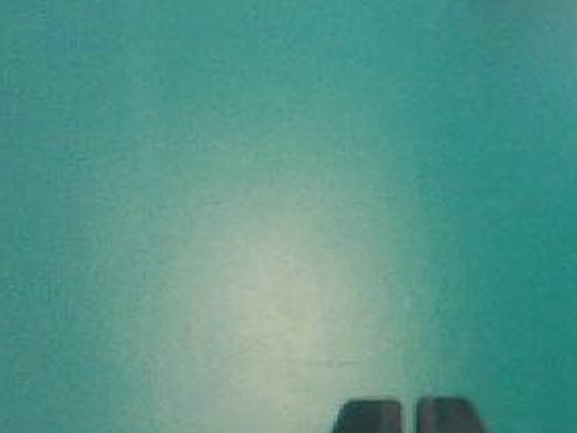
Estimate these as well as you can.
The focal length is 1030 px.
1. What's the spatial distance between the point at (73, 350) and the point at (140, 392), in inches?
Estimated: 1.0 in.
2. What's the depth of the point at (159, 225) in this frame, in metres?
Looks like 0.305 m.
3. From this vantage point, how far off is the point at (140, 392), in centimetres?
Depth: 31.1 cm.
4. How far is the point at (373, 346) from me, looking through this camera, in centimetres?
It's 28.5 cm away.
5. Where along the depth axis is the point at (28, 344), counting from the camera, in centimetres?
Close to 32.3 cm.
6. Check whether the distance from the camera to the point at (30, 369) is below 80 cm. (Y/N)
Y.
